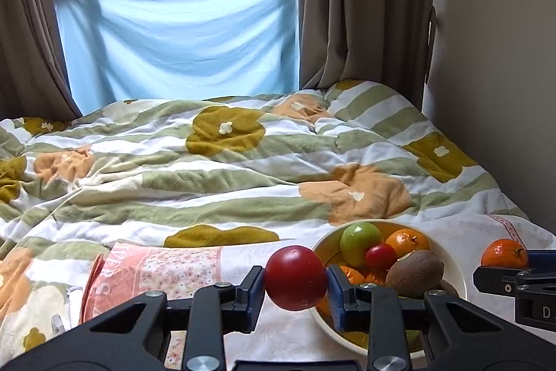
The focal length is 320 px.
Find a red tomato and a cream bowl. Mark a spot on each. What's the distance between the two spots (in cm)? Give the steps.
Red tomato: at (295, 277), depth ≈ 13.7 cm
Cream bowl: at (456, 281), depth ≈ 34.1 cm
Gap across the image ≈ 20.4 cm
Depth gap = 34.1 − 13.7 = 20.4 cm
Total distance = √(gap across the image² + depth gap²) = √(20.4² + 20.4²) = 28.8 cm
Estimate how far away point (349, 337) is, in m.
0.310
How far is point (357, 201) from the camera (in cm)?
76.6
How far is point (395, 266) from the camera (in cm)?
31.3
